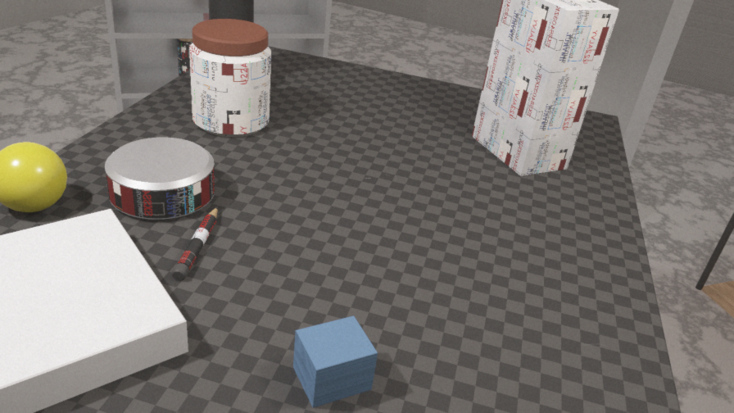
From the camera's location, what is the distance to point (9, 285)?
371 mm

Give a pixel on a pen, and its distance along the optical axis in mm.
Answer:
(195, 246), 451 mm

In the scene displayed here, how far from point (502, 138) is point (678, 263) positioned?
1.512m

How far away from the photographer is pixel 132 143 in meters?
0.517

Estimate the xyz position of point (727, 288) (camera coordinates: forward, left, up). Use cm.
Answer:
(179.8, -105.5, -23.8)

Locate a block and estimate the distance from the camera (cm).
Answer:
[334,360], 34.3 cm

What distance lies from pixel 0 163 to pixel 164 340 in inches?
8.03

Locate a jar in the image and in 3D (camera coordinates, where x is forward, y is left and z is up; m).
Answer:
(230,77), at (0.583, 0.129, 0.122)

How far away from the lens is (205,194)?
0.501m

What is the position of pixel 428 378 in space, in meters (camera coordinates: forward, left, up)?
(0.381, -0.038, -0.107)

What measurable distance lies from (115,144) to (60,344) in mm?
290

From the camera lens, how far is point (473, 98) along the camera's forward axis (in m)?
0.785

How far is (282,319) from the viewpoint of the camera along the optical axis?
410mm

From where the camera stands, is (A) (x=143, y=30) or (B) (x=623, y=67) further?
(B) (x=623, y=67)

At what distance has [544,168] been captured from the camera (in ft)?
2.064

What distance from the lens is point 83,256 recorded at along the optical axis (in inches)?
15.81

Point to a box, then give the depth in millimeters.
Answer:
(541,80), 572 millimeters

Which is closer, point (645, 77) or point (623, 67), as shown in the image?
point (645, 77)

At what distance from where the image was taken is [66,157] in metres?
0.554

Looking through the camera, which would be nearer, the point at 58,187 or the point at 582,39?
the point at 58,187

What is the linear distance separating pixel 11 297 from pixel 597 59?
0.515m
